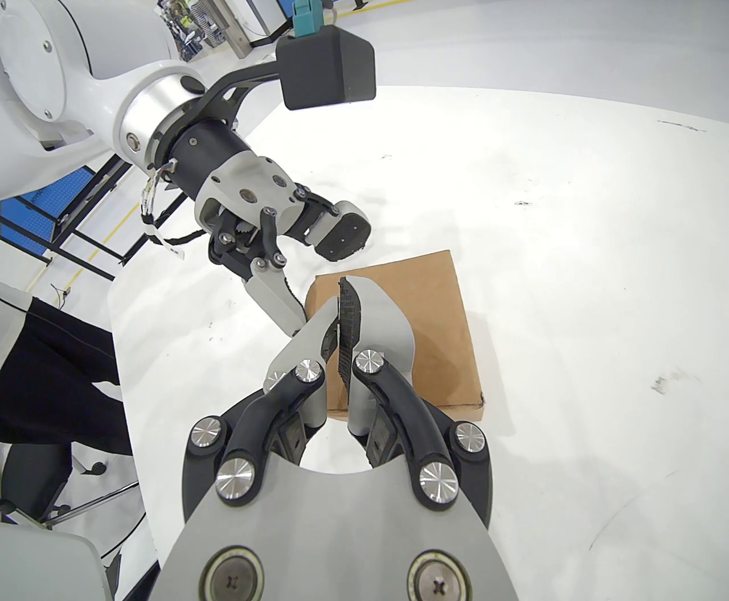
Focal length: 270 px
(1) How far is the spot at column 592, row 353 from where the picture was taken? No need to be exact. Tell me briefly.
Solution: I'd say 16 centimeters.
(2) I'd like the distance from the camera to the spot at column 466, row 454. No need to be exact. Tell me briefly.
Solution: The spot at column 466, row 454 sits about 7 centimeters away.
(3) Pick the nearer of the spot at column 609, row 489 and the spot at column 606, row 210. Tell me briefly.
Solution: Looks like the spot at column 609, row 489.
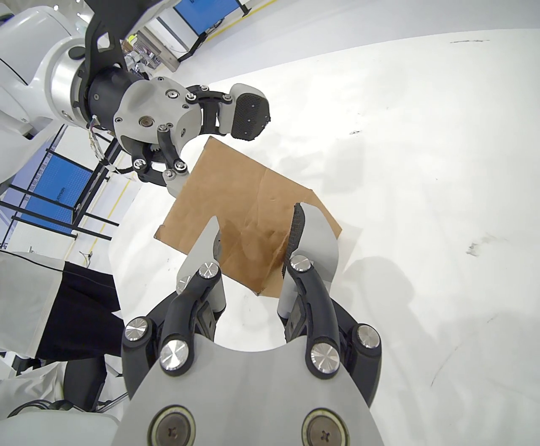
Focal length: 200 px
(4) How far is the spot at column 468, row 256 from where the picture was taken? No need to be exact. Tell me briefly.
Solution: I'd say 13 centimeters.
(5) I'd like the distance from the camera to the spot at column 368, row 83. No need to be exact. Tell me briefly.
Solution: The spot at column 368, row 83 sits about 24 centimeters away.
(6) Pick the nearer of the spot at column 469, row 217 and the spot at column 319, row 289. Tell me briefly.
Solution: Looks like the spot at column 319, row 289.
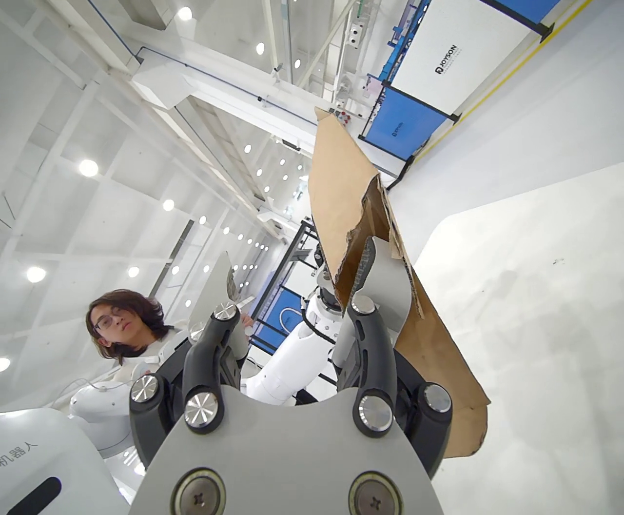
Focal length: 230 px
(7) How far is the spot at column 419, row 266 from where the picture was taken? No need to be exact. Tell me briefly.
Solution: I'd say 63 centimeters.
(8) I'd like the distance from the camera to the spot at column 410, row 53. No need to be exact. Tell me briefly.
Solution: The spot at column 410, row 53 sits about 248 centimeters away.
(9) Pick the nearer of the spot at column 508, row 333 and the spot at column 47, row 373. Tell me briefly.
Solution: Looks like the spot at column 508, row 333.
